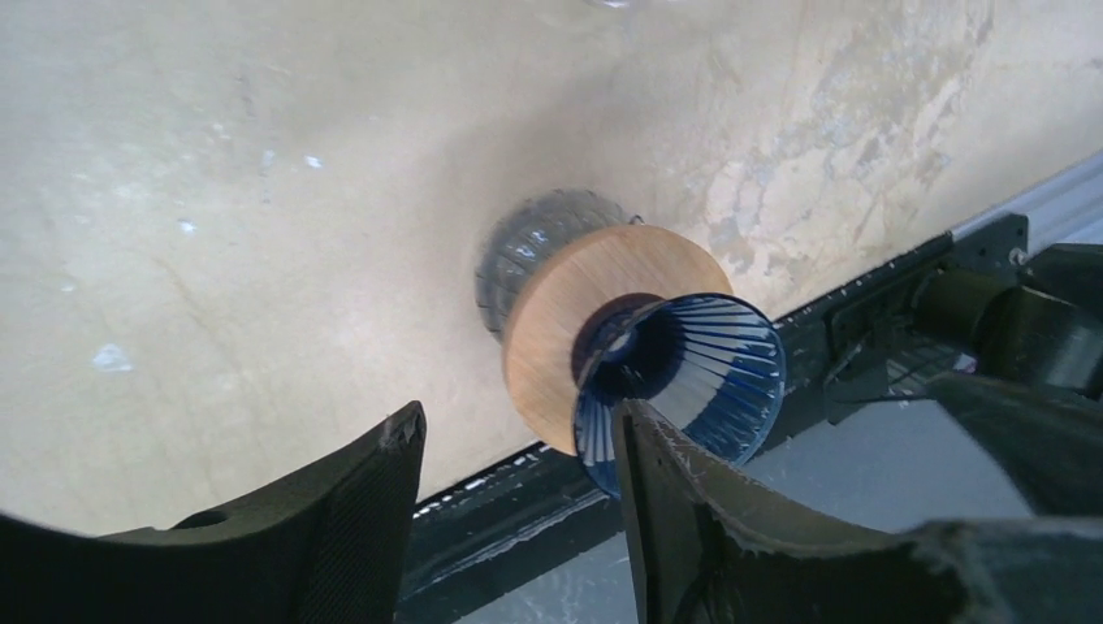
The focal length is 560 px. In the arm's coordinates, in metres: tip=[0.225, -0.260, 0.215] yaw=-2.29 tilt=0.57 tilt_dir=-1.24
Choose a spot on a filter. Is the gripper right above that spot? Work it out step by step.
Filter: at (687, 354)
Going straight down, the gripper lands at: (441, 247)
Gap right in the picture ≈ 0.103 m
Gap up in the picture ≈ -0.036 m
Picture right, in the arm's axes = (cos(yaw), sin(yaw)) = (cos(-2.29), sin(-2.29)) = (-0.659, -0.752)
Picture up, in the arm's axes = (-sin(yaw), cos(yaw)) = (0.752, -0.659)
Move = gap right · picture right + gap up · picture up = 0.103 · (-0.659, -0.752) + (-0.036) · (0.752, -0.659) = (-0.095, -0.054) m
New position = tip + move = (0.225, -0.260) + (-0.095, -0.054) = (0.130, -0.314) m
Distance to move = √((-0.095)² + (-0.054)²) = 0.109 m
Lined up (within 0.02 m)? 0.109 ≥ 0.02, so no
